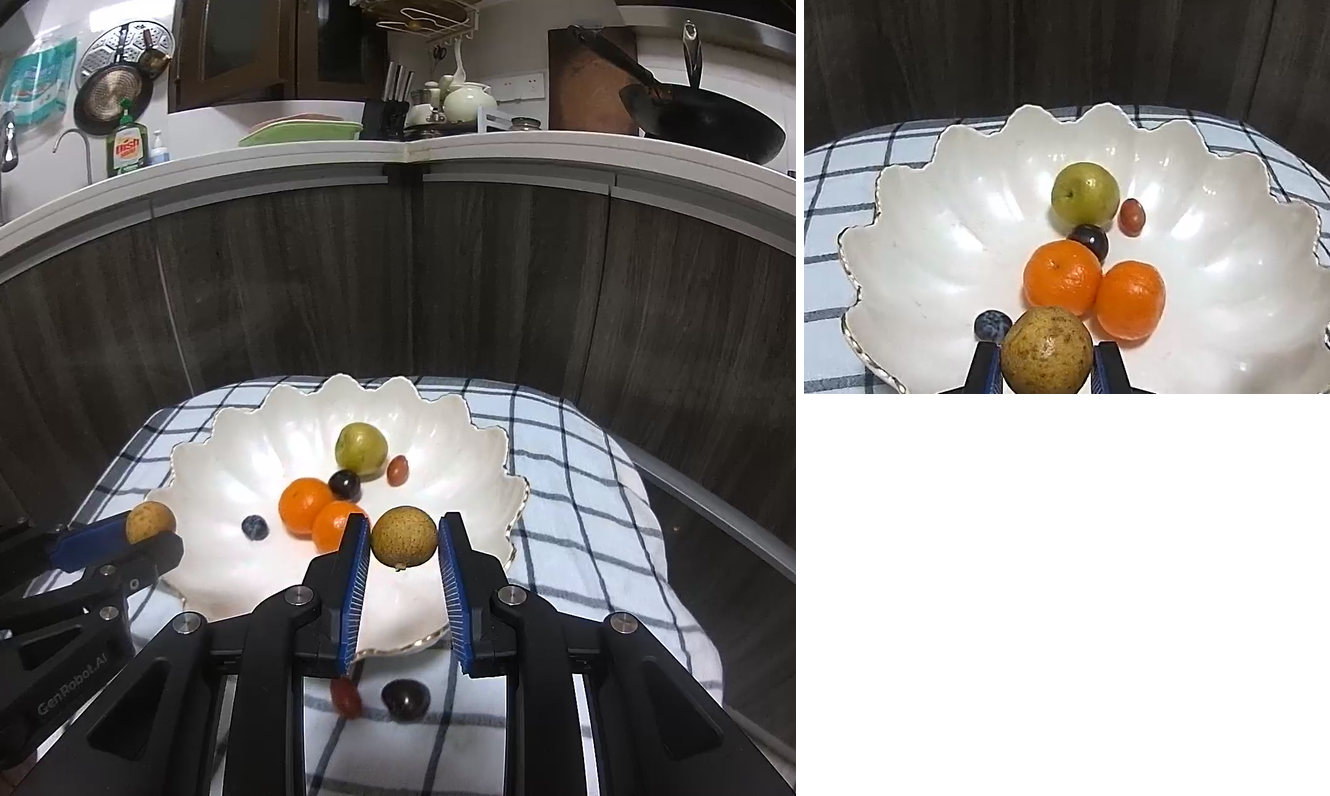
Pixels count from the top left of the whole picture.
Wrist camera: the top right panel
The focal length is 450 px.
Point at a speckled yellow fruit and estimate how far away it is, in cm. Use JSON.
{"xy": [1048, 356], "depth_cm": 10.9}
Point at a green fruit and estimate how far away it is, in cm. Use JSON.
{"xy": [1085, 193], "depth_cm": 29.9}
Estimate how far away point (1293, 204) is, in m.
0.27
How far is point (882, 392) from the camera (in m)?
0.23
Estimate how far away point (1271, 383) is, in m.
0.21
